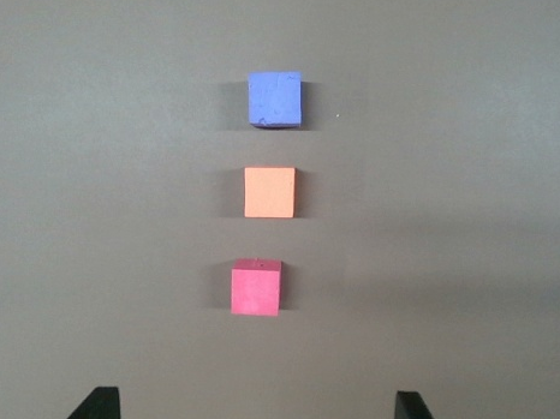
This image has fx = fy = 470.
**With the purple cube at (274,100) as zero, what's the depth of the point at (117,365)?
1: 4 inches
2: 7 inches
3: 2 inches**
1

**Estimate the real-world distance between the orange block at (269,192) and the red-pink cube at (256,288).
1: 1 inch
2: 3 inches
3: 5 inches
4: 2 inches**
3

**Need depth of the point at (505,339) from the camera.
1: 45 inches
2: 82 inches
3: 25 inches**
3

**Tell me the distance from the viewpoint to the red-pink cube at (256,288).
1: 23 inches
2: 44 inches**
1

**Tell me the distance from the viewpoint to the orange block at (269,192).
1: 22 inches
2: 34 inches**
1

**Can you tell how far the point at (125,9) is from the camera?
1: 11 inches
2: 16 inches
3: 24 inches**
3

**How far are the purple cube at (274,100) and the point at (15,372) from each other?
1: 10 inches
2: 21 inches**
2

